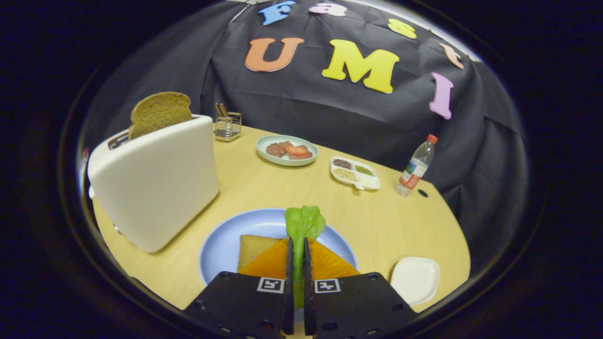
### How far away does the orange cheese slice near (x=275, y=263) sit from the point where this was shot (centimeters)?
8.7 centimeters.

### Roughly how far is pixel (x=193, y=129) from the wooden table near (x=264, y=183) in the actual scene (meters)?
0.218 meters.

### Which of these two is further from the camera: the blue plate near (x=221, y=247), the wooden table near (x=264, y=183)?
The wooden table.

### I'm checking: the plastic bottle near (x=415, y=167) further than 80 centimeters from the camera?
No.

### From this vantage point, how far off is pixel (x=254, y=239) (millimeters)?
173 millimeters.

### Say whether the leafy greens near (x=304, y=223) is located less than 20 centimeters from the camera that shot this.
Yes.

